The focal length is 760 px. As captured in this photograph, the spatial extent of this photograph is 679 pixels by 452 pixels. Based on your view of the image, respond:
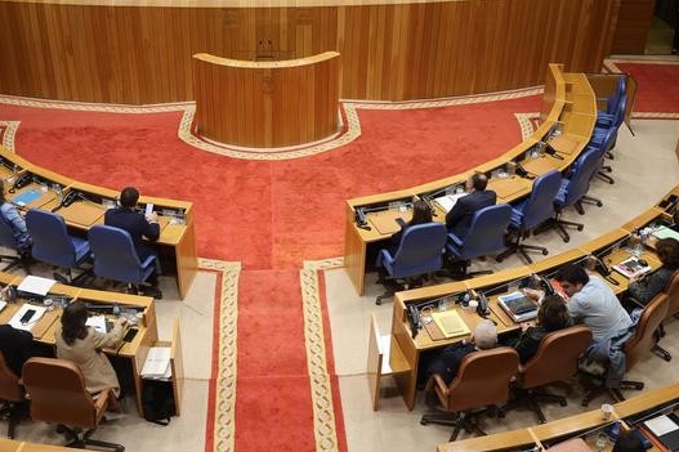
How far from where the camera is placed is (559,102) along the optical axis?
33.9 feet

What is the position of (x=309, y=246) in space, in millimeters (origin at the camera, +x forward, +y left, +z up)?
(8573, 336, -232)

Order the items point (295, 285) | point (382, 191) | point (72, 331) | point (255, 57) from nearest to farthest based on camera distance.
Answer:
point (72, 331) → point (295, 285) → point (382, 191) → point (255, 57)

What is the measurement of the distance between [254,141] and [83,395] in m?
5.79

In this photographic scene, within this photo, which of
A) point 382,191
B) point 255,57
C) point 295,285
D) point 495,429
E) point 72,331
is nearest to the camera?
point 72,331

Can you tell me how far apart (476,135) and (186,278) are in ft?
17.7

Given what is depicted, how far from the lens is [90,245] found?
7.07 metres

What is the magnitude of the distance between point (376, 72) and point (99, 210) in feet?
18.5

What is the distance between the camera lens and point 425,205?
7144 millimetres

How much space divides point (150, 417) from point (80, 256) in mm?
2002

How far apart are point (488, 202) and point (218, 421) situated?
3.36 meters

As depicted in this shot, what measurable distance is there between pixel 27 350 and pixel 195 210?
382cm

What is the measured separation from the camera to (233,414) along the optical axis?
629cm

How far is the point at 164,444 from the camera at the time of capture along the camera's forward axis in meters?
5.98

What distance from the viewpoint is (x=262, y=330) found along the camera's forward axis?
23.8ft

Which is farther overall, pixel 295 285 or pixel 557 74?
pixel 557 74

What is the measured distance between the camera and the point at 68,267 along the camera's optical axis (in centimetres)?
743

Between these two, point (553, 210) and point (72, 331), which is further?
point (553, 210)

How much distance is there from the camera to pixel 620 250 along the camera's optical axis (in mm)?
7318

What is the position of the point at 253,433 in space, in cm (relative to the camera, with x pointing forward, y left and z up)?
(612, 70, -167)

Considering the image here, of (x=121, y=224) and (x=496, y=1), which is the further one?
(x=496, y=1)

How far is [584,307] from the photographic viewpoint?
610cm

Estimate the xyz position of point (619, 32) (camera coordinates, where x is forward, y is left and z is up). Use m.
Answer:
(14.85, -5.35, 3.70)
